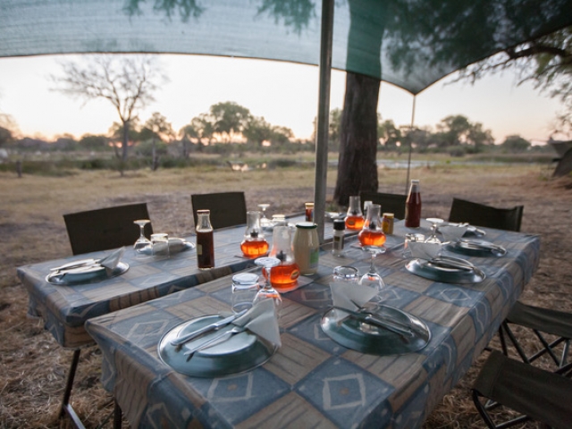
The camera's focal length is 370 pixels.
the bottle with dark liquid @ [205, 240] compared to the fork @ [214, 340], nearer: fork
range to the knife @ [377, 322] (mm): 802
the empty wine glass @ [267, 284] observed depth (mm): 911
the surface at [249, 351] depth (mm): 717
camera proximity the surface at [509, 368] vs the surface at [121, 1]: surface at [509, 368]
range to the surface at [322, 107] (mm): 1361
